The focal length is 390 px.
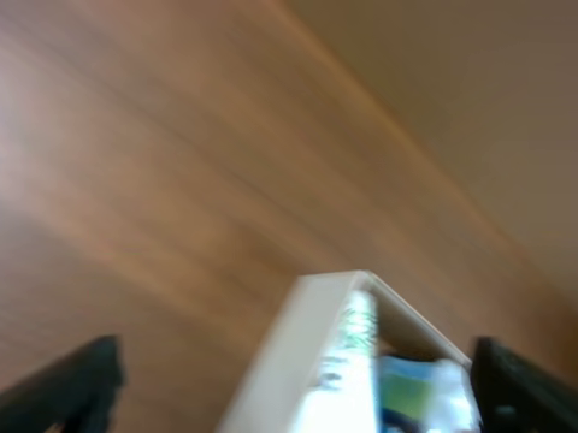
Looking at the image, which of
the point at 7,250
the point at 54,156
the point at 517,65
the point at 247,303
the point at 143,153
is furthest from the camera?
the point at 517,65

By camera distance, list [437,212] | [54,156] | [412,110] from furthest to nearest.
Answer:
[437,212] > [412,110] > [54,156]

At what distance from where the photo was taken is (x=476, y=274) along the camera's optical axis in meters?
0.599

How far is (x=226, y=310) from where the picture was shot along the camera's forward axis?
1.268 ft

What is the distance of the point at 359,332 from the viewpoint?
1.132ft

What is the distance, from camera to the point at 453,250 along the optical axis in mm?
581

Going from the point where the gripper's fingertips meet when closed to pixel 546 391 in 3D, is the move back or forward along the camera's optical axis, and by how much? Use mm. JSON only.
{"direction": "back", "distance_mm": 29}

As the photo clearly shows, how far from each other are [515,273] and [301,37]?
51.9cm

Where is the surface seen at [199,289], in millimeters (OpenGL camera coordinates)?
(-86, -70, -376)

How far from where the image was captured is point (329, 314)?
1.118ft

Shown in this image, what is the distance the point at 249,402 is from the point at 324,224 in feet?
0.694

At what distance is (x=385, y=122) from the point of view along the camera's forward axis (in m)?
0.559

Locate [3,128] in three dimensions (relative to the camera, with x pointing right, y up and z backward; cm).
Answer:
(-23.2, 7.2, -31.9)

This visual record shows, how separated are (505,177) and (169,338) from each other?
49.9 cm

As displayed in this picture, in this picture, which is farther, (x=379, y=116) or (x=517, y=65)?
(x=379, y=116)

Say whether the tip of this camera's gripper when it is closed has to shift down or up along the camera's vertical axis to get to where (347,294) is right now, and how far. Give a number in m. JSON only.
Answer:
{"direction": "down", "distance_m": 0.034}

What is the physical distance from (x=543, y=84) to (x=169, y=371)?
0.491 m

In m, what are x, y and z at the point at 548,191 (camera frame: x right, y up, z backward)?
(0.371, 0.035, -0.547)

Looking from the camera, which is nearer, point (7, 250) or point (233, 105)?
point (7, 250)

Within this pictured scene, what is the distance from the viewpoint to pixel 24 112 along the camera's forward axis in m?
0.329

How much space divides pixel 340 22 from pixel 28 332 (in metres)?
0.457

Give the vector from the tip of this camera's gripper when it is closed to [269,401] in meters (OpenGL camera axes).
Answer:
(-0.017, -0.122, -0.233)

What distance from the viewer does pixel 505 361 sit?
78mm

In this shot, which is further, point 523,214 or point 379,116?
point 523,214

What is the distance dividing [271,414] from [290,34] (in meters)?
0.433

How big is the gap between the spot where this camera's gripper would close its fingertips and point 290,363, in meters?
0.262

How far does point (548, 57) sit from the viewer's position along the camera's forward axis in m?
0.402
